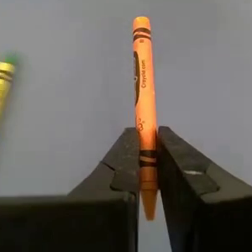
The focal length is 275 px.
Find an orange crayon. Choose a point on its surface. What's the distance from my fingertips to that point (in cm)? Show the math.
Where the fingertips would meet: pixel (149, 146), depth ~ 10.9 cm
Orange crayon: pixel (144, 85), depth ~ 11.4 cm
Ahead = object depth - fingertip depth = 11.4 - 10.9 = 0.5 cm
Right of the fingertips ~ -0.2 cm
Down from the fingertips ~ -2.4 cm
Straight-line distance = sqrt(ahead**2 + right**2 + down**2) = sqrt(0.5**2 + (-0.2)**2 + (-2.4)**2) = 2.5 cm
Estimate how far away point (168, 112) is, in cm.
17.3
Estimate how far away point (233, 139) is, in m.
0.168
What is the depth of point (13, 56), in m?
0.183
